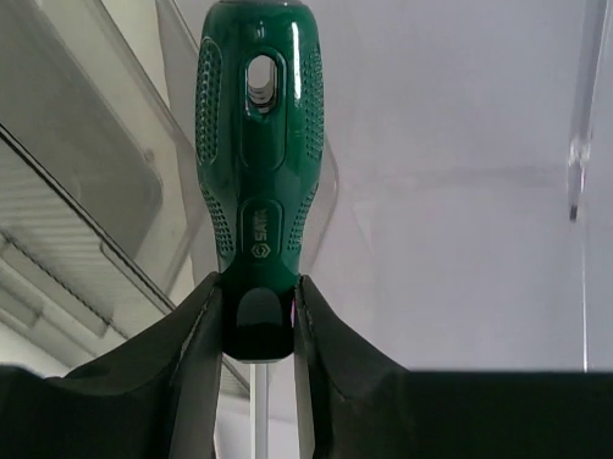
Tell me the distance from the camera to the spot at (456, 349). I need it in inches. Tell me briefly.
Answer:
Looks like 15.8in.
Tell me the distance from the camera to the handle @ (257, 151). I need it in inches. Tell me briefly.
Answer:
Looks like 4.5in.
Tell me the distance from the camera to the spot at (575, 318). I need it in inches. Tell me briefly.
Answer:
Looks like 14.2in.
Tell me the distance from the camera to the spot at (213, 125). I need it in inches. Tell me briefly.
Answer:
Looks like 4.5in.
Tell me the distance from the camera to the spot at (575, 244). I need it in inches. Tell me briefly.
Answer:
Looks like 13.8in.
